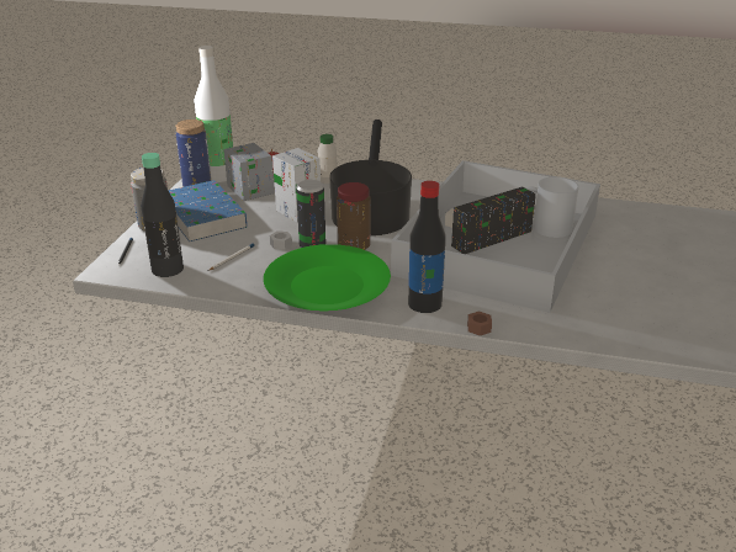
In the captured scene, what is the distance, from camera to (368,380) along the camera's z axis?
228.9 cm

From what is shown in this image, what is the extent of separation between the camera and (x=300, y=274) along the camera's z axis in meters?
1.50

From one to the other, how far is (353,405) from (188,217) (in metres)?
0.80

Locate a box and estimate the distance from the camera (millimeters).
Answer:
(290, 175), 1640 millimeters

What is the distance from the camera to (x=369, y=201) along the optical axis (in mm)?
1534

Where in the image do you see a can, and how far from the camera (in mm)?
(311, 213), 1533 mm

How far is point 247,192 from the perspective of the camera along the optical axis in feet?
5.79

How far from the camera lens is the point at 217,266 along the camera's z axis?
1.53 m

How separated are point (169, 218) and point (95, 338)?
1.16 m

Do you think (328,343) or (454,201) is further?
(328,343)

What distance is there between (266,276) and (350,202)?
0.701 feet

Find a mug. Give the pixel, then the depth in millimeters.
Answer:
[555,206], 1587 millimeters

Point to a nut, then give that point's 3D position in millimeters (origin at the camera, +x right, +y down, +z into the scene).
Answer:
[480,323], at (186, 79, 1334)

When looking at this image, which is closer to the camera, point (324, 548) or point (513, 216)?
point (513, 216)

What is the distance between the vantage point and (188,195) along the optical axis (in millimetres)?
1720

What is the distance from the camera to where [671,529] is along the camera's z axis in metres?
1.83

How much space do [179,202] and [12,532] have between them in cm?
85.5

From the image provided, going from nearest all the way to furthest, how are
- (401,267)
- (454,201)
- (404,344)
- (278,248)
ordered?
(401,267)
(278,248)
(454,201)
(404,344)

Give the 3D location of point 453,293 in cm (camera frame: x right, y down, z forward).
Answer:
(15.3, 3.2, 144.9)

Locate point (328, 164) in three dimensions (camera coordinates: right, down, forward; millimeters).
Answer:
(-90, -253, 1825)

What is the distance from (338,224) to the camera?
1558mm
